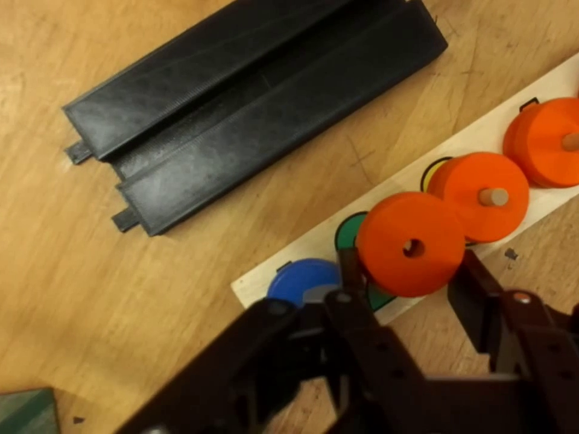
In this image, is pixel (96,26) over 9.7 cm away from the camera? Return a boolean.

true

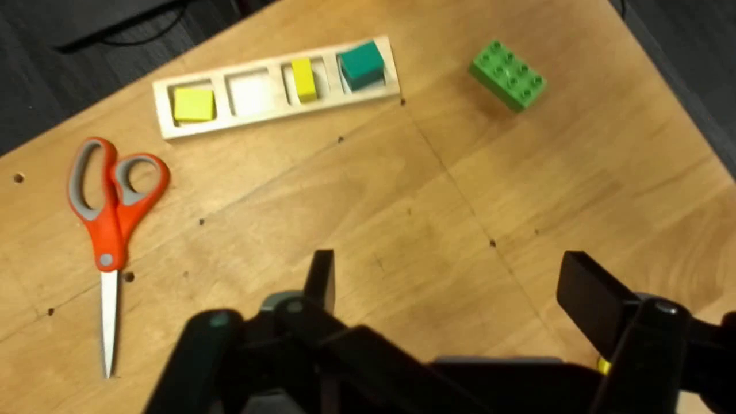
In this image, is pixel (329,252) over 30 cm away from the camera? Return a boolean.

false

